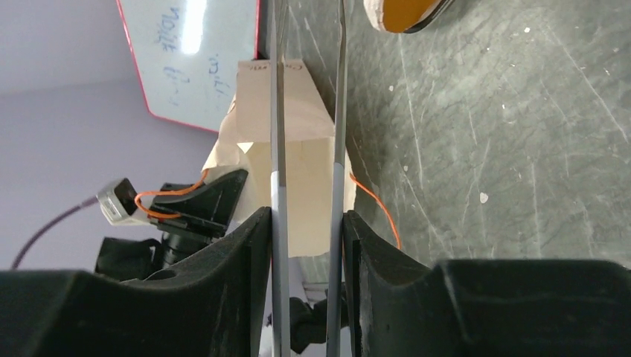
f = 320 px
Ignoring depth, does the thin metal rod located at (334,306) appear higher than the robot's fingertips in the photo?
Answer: No.
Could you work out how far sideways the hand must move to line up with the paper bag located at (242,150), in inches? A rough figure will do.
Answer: 3in left to line up with the paper bag located at (242,150).
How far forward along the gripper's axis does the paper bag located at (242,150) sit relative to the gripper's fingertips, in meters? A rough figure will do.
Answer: The paper bag located at (242,150) is 0.18m ahead.
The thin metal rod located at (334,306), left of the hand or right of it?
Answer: Right, no doubt.
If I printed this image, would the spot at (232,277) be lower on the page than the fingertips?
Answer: Yes.
